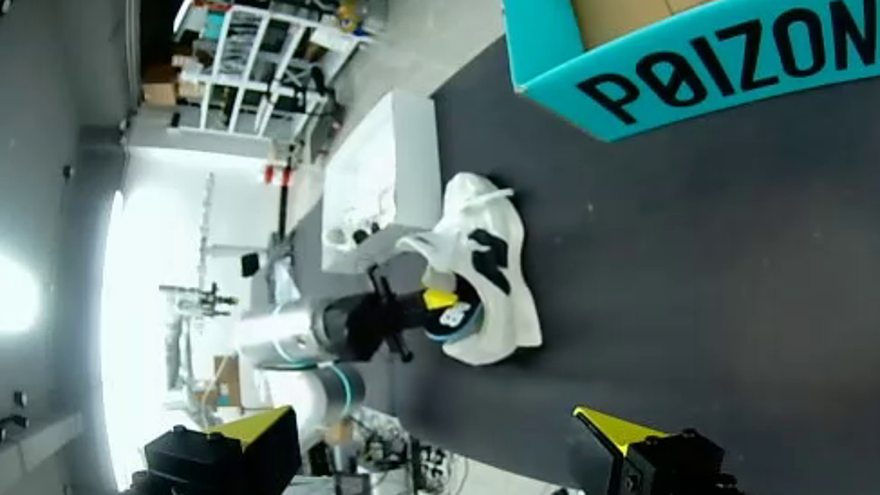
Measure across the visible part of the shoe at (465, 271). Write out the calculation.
Actual size ≈ 13.7 cm
Edges: (427, 286), (521, 251)
Apparent size = √((521 − 427)² + (286 − 251)²) = 100 px
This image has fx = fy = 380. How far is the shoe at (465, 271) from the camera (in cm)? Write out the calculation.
Depth = focal length × actual size ÷ apparent size = 380 × 13.7 ÷ 100 = 52.1 cm
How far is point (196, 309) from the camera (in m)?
1.573
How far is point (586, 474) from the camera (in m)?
0.089
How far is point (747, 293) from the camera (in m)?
0.272
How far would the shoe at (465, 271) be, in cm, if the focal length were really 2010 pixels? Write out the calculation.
Depth = focal length × actual size ÷ apparent size = 2010 × 13.7 ÷ 100 = 275.4 cm
